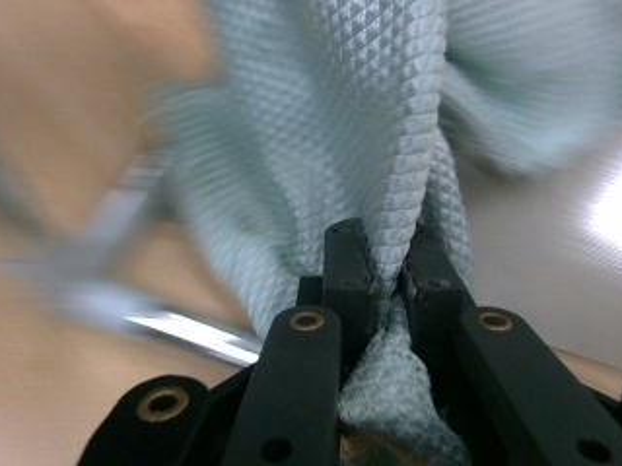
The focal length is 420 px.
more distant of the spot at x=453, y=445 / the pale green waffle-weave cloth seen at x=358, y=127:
pale green waffle-weave cloth seen at x=358, y=127
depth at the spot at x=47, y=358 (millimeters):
103
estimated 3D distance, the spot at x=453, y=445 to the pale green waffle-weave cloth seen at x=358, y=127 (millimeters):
63
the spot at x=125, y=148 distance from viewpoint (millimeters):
131
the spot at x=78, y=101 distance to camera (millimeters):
145
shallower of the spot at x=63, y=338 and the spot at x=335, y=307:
spot at x=335, y=307
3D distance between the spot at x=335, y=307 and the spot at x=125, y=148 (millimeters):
91
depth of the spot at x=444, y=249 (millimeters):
86
